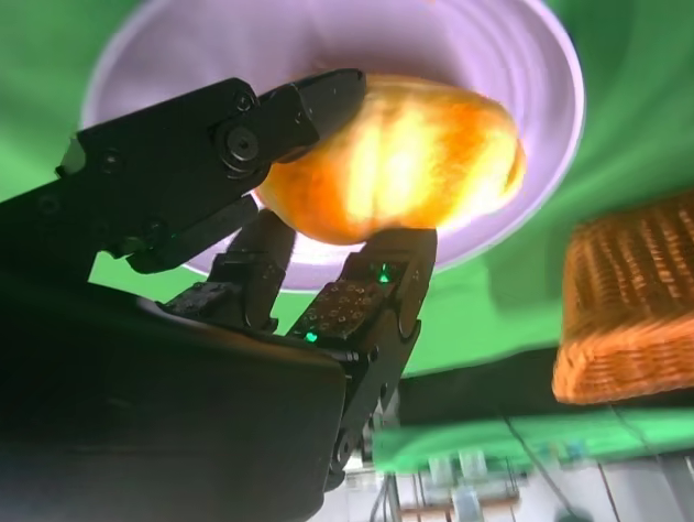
camera range to the basket seen at column 634, row 307	21.7 centimeters.
nearer of pixel column 182, row 112 and the plate seen at column 217, row 43	Pixel column 182, row 112.
further back: pixel column 650, row 366 or pixel column 579, row 332	Pixel column 650, row 366.
camera-to-pixel column 54, row 387 distance	4.6 centimeters.
sensor-to-pixel column 609, row 39 distance	16.1 centimeters.
farther from camera (pixel column 640, row 409 vs pixel column 173, row 44)	Pixel column 640, row 409.
